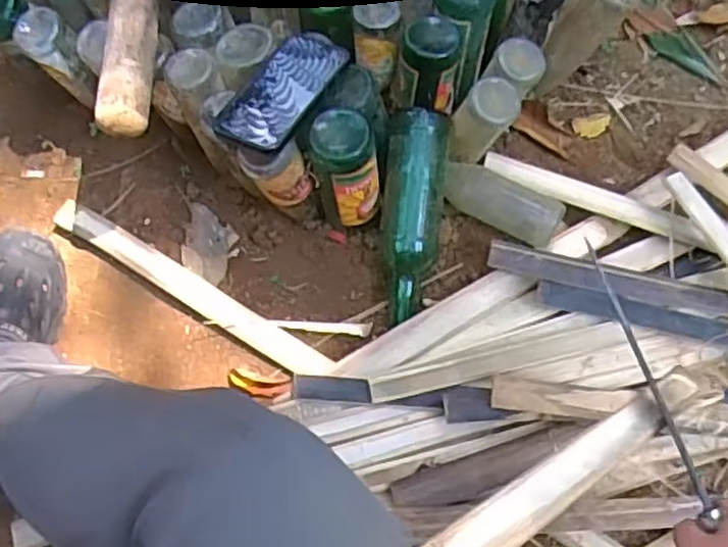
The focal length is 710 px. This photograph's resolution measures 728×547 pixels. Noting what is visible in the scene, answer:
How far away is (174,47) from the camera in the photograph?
2.612ft

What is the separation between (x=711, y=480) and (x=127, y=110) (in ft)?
2.458

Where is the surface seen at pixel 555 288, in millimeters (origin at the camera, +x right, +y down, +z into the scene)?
(224, 17, 833)

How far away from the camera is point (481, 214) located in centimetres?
87.5

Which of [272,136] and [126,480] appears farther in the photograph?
[272,136]

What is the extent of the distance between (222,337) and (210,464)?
413mm

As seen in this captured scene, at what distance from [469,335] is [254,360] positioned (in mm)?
254

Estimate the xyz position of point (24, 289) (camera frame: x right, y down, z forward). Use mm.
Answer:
(-376, 18, 788)

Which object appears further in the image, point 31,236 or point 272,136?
point 31,236

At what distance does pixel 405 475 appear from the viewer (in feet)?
2.429

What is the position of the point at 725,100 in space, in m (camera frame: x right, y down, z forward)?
(0.526, -0.251, 1.032)

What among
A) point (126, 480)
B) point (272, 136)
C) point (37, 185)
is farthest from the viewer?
point (37, 185)

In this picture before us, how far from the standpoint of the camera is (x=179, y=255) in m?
0.883

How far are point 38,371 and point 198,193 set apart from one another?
11.63 inches

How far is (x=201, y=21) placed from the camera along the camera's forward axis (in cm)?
82.1

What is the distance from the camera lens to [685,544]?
1.716 ft

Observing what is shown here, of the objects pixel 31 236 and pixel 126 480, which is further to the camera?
pixel 31 236

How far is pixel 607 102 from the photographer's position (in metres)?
1.016

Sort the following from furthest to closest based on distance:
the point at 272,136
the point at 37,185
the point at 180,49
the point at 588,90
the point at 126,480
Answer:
the point at 588,90 > the point at 37,185 > the point at 180,49 > the point at 272,136 > the point at 126,480

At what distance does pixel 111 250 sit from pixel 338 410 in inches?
13.81

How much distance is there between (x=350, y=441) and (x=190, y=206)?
36.6 centimetres

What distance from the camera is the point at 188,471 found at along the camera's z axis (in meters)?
0.451

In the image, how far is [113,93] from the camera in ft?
2.257
